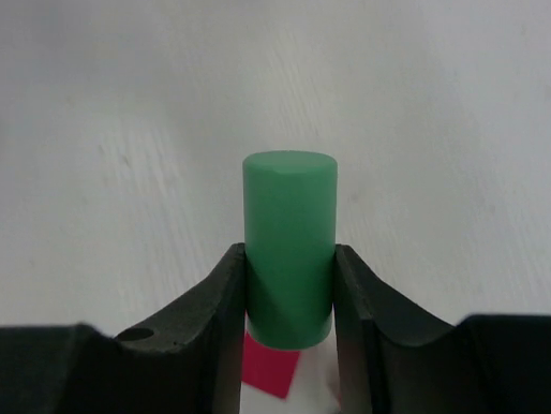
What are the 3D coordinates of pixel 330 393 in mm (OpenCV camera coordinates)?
(29, 99, 225)

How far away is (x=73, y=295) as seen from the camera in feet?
0.776

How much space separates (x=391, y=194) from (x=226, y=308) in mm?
169

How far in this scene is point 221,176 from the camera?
0.245 metres

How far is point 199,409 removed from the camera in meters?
0.065

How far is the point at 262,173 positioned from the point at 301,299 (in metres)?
0.041

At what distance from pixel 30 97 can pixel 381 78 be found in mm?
210

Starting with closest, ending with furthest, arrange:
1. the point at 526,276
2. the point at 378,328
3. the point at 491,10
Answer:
the point at 378,328 → the point at 526,276 → the point at 491,10

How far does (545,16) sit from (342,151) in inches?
6.28

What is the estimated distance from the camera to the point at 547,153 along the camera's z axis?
23.9 cm

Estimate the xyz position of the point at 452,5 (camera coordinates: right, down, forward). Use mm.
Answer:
(113, -128, 256)

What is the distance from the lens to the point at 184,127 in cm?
25.0

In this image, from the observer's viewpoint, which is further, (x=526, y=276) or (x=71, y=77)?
(x=71, y=77)

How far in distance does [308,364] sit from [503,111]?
0.612 feet

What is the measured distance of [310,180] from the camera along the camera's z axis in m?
0.122

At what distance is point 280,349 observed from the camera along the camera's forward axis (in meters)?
0.138

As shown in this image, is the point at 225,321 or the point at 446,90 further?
the point at 446,90

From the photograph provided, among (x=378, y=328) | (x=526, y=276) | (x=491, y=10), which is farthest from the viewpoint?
(x=491, y=10)

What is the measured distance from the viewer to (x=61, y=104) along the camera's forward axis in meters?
0.254

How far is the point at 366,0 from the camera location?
0.849 ft

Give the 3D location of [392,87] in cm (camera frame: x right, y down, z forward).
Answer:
(7.1, -7.2, 24.9)

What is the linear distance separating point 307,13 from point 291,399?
0.740 feet
